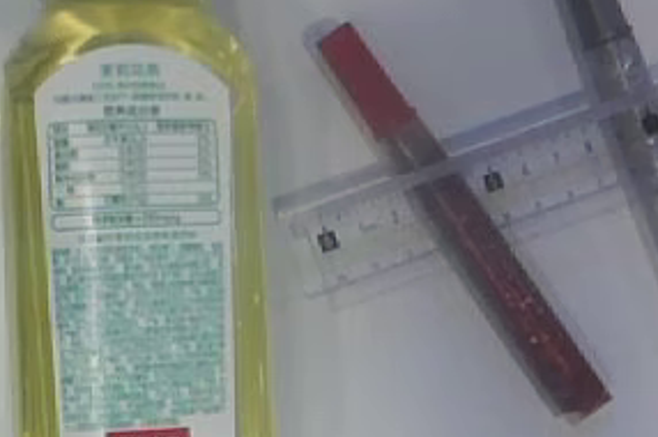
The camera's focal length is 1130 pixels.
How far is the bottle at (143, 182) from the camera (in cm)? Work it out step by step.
Actual size ≈ 5.9 cm
Endpoints: (4, 189), (261, 177)
Size in the image = √((261 − 4)² + (189 − 177)²) = 257 px
Depth = focal length × actual size ÷ size in the image = 1130 × 5.9 ÷ 257 = 25.9 cm
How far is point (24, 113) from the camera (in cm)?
25.4
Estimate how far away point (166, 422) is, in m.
0.249
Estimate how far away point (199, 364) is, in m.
0.251
